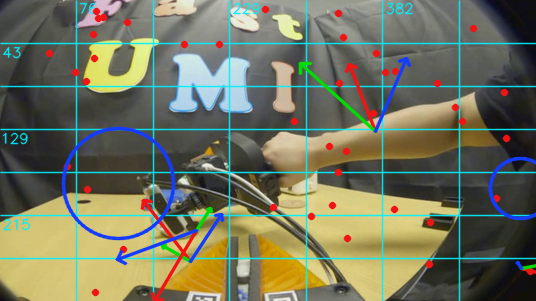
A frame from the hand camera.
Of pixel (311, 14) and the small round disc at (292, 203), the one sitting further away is pixel (311, 14).
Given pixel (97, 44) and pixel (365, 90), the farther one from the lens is pixel (365, 90).
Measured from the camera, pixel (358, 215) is twenty inches away.
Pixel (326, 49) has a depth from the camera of forty-six inches.
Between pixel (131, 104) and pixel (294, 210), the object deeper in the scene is pixel (131, 104).
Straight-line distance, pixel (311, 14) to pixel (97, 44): sixty inches.
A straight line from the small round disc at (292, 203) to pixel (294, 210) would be three inches long.
